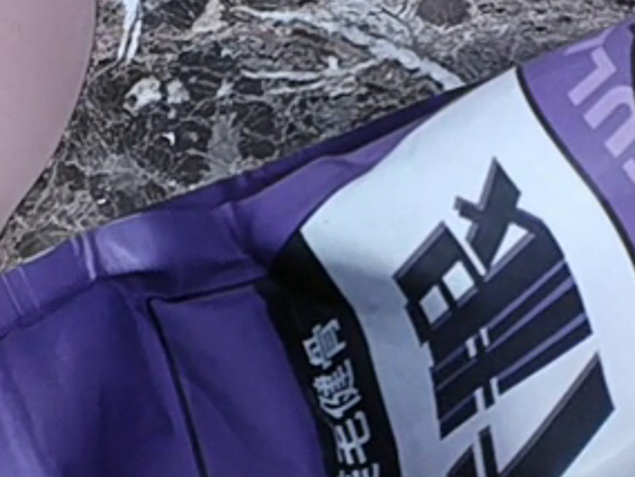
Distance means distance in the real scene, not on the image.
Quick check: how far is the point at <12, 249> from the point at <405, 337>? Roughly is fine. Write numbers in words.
two hundred twenty-three millimetres
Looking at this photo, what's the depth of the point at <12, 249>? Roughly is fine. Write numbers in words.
two hundred eighty-five millimetres
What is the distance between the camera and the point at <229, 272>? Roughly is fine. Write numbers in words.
one hundred twenty-four millimetres
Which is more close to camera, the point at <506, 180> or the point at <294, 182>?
the point at <506, 180>
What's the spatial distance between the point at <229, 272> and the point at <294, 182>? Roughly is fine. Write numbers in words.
eighteen millimetres
